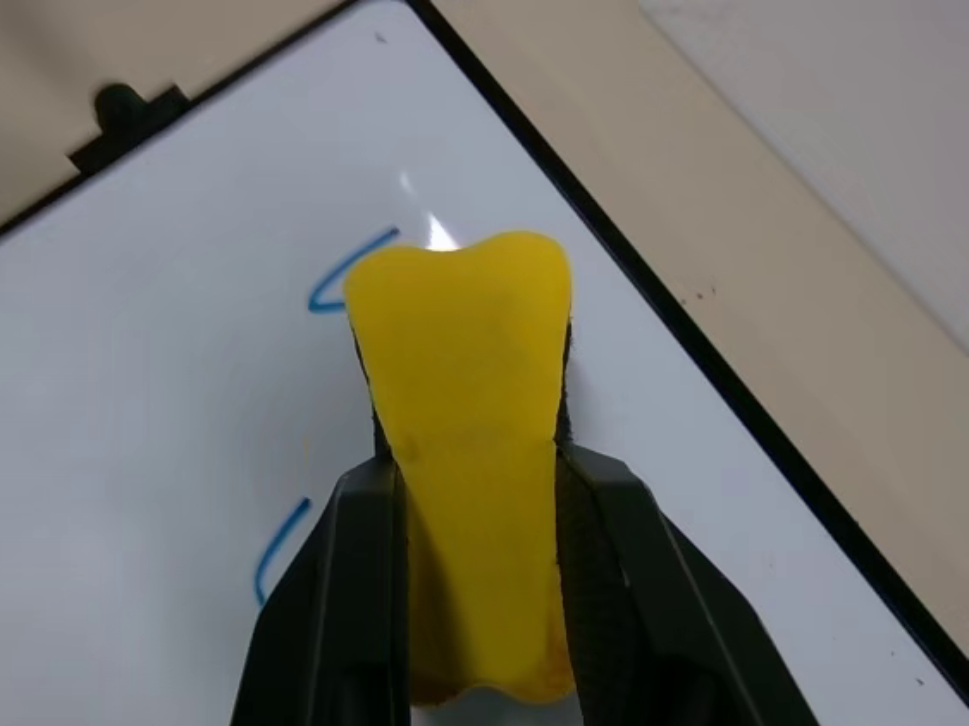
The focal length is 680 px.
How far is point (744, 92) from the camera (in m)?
0.187
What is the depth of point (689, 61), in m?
0.189
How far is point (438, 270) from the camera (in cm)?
10.4
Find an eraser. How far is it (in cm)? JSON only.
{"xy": [462, 398], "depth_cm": 9.9}
